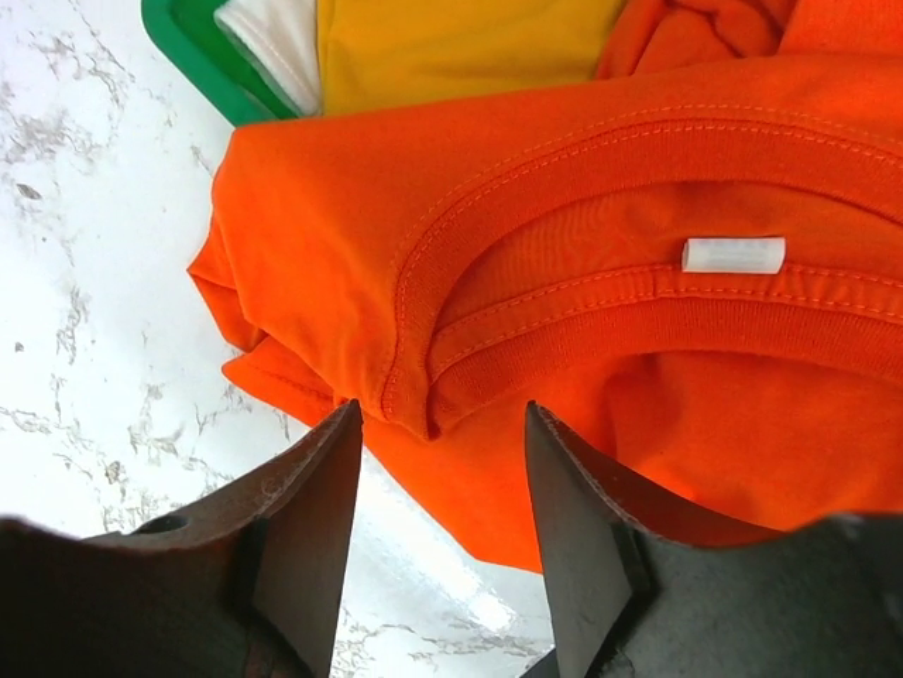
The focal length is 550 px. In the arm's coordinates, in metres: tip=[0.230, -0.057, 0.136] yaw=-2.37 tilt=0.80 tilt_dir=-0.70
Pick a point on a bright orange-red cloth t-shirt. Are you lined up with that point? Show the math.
Bright orange-red cloth t-shirt: at (443, 264)
Where the gripper would land if it went straight down: (450, 400)
Error right in the image ~ -0.001 m
Error up in the image ~ 0.042 m
Image right, in the arm's axes = (cos(yaw), sin(yaw)) = (cos(-2.37), sin(-2.37)) = (-0.717, -0.697)
Image up, in the arm's axes = (-sin(yaw), cos(yaw)) = (0.697, -0.717)
Move = error right * image right + error up * image up = -0.001 * (-0.717, -0.697) + 0.042 * (0.697, -0.717) = (0.030, -0.029) m
Goal = tip + move = (0.230, -0.057) + (0.030, -0.029) = (0.260, -0.086) m
Length of the move = sqrt(0.030**2 + (-0.029)**2) = 0.042 m
Lined up (within 0.02 m)? 0.042 >= 0.02, so no
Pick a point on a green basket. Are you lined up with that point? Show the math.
Green basket: at (179, 27)
Where the gripper would land if it went straight down: (450, 400)
Error right in the image ~ -0.106 m
Error up in the image ~ 0.135 m
Image right, in the arm's axes = (cos(yaw), sin(yaw)) = (cos(-2.37), sin(-2.37)) = (-0.717, -0.697)
Image up, in the arm's axes = (-sin(yaw), cos(yaw)) = (0.697, -0.717)
Move = error right * image right + error up * image up = -0.106 * (-0.717, -0.697) + 0.135 * (0.697, -0.717) = (0.170, -0.023) m
Goal = tip + move = (0.230, -0.057) + (0.170, -0.023) = (0.400, -0.080) m
Length of the move = sqrt(0.170**2 + (-0.023)**2) = 0.172 m
Lined up (within 0.02 m)? 0.172 >= 0.02, so no
